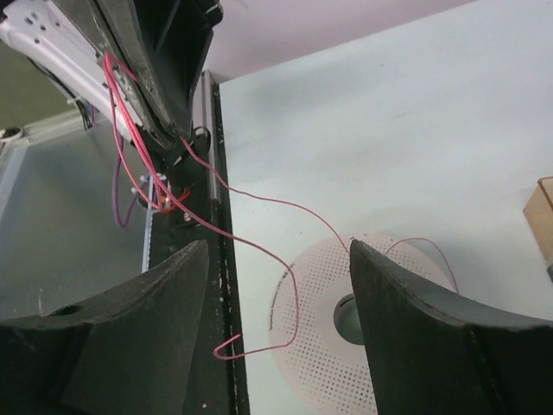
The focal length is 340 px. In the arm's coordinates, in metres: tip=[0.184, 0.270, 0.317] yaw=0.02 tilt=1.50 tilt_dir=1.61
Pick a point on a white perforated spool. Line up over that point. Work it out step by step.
White perforated spool: at (325, 367)
Going straight down, the gripper lands at: (330, 358)
Gap right in the image: about -0.005 m
Gap up in the image: about -0.009 m
Image right, in the arm's axes = (cos(yaw), sin(yaw)) = (cos(0.02), sin(0.02)) = (1.000, 0.020)
Image up, in the arm's axes = (-sin(yaw), cos(yaw)) = (-0.020, 1.000)
Move = gap right * image right + gap up * image up = -0.005 * (1.000, 0.020) + (-0.009) * (-0.020, 1.000) = (-0.005, -0.009) m
Goal = tip + move = (0.184, 0.270) + (-0.005, -0.009) = (0.179, 0.261) m
Length of the move = sqrt((-0.005)^2 + (-0.009)^2) = 0.010 m
Lined up already (within 0.02 m)? 0.010 < 0.02, so yes
